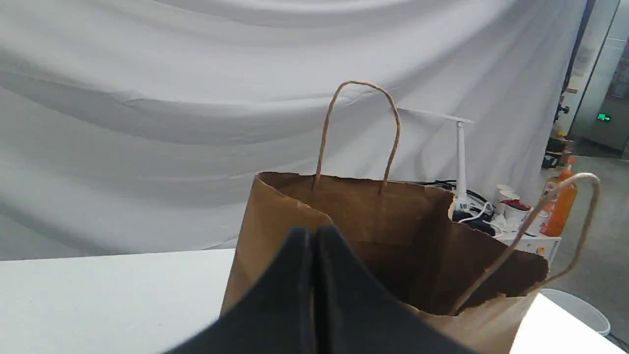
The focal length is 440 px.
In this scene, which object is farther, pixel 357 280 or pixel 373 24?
pixel 373 24

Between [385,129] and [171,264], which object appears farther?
[385,129]

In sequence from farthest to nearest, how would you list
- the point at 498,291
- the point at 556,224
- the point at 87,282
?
the point at 556,224 → the point at 87,282 → the point at 498,291

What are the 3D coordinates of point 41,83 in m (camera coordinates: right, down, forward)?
(-0.590, -0.149, 0.984)

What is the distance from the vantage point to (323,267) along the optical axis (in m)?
0.09

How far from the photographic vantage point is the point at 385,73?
144.1 centimetres

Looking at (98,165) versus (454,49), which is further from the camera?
(454,49)

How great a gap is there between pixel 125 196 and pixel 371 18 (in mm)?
879

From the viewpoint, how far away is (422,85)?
1619 mm

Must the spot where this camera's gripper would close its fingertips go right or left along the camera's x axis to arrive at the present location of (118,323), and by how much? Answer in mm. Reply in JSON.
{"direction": "left", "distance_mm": 243}

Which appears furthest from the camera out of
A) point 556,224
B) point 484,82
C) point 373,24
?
point 556,224

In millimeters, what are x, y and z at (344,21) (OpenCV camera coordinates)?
(103, -378, 1295)

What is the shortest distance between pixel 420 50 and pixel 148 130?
0.90 metres

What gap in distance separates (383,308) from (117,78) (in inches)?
43.19

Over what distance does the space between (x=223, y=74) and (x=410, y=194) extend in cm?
84.8

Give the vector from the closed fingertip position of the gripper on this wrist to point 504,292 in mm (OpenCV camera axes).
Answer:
(150, 80, 225)

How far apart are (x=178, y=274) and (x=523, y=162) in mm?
1868

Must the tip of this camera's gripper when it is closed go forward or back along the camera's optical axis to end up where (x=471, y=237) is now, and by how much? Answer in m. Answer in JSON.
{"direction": "forward", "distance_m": 0.252}

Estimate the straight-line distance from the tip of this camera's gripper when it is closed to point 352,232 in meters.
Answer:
0.31

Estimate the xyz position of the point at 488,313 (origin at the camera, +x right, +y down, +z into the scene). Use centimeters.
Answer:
(11.1, 10.1, 27.7)

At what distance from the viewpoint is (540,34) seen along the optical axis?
6.038 feet

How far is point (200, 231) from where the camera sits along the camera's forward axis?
55.75 inches

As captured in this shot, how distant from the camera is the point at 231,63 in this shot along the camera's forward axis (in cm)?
117.2

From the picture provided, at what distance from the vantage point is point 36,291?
1.944 feet

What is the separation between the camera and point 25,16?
92.5 centimetres

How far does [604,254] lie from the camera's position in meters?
3.65

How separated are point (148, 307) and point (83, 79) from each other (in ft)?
2.05
